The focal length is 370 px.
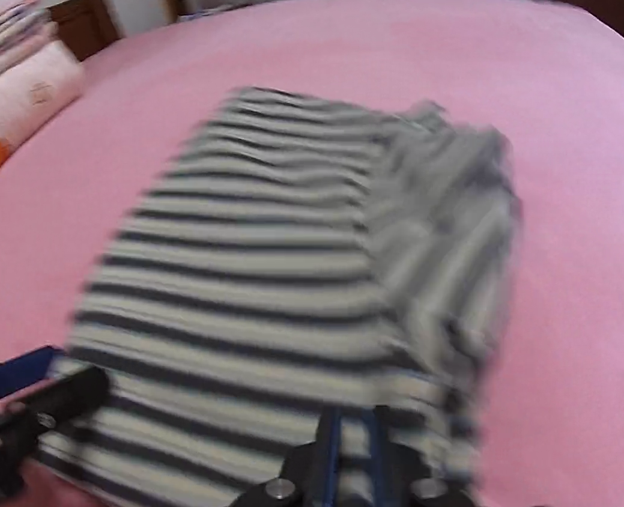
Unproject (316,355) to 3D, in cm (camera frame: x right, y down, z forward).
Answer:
(0.2, 4.1, 14.4)

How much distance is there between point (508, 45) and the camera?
1.334 feet

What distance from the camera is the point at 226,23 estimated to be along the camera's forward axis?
0.986 m

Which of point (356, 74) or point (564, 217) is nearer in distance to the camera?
point (564, 217)

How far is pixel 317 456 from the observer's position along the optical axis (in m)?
0.085

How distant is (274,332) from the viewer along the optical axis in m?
0.155

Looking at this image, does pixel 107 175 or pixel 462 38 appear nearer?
pixel 107 175

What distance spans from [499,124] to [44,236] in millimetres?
447

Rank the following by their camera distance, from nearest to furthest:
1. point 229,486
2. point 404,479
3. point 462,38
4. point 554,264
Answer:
point 404,479, point 229,486, point 554,264, point 462,38

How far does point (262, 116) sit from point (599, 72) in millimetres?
431

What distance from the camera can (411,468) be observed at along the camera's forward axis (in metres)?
0.078

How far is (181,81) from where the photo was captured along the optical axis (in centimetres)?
55.7

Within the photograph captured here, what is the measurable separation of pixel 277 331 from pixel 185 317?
50mm

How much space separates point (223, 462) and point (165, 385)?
4.6 centimetres

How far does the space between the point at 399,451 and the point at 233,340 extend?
0.305 feet

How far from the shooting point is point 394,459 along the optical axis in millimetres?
82

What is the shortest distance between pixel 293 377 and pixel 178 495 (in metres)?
0.071

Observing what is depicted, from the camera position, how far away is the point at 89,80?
106.2 centimetres

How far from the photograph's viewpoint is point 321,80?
38.9cm

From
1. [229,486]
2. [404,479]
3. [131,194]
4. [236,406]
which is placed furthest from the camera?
[131,194]

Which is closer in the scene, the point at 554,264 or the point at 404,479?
the point at 404,479

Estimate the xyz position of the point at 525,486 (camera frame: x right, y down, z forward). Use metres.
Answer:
(0.079, 0.084, 0.098)

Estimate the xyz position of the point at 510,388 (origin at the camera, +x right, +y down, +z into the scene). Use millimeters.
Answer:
(81, 53, 126)
